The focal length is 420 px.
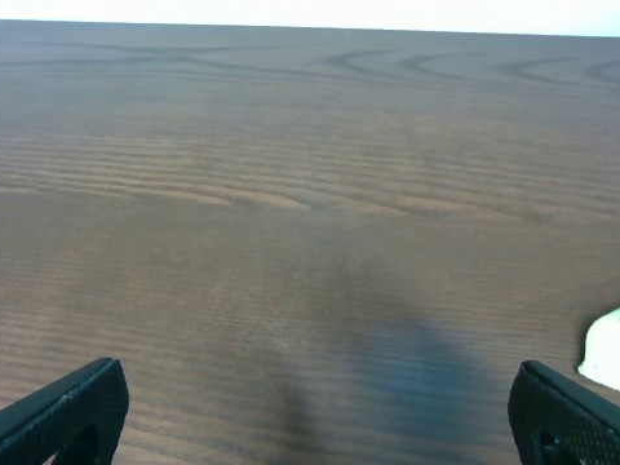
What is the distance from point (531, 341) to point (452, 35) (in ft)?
1.43

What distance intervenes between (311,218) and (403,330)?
0.354 feet

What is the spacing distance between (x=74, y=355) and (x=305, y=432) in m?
0.14

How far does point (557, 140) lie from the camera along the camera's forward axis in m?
0.38

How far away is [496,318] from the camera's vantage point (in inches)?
9.90

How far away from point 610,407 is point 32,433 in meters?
0.10

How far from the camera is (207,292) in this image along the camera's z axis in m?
0.27

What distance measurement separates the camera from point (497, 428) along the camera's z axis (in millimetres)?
208

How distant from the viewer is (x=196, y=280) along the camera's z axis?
27.5 cm

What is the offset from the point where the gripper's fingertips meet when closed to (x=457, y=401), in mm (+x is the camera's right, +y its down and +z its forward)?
(77, 55, 123)

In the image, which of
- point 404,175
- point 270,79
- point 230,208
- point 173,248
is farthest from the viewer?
point 270,79

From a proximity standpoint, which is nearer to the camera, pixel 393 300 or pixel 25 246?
pixel 393 300

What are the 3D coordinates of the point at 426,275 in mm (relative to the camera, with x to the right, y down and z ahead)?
(77, 28, 274)

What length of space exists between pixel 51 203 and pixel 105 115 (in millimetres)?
128

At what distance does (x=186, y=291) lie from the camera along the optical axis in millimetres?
269

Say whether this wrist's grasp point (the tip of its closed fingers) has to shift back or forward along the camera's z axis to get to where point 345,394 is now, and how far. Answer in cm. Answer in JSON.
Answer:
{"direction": "forward", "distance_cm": 12.7}

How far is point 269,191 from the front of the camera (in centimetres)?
33.3

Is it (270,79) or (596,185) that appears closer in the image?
(596,185)

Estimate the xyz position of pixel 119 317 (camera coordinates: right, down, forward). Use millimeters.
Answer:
(-116, 52, 257)

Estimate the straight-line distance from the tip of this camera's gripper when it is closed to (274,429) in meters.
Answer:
0.13

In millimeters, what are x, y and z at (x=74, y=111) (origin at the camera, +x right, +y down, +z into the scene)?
(-237, -121, 422)

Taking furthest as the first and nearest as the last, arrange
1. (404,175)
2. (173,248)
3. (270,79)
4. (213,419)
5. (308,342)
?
1. (270,79)
2. (404,175)
3. (173,248)
4. (308,342)
5. (213,419)

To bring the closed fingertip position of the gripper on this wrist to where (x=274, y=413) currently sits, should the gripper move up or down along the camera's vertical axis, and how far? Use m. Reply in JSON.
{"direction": "down", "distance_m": 0.060}

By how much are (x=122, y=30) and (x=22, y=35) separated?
131 mm

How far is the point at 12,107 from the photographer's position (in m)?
0.43

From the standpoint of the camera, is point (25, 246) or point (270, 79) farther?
point (270, 79)

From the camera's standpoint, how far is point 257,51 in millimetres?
512
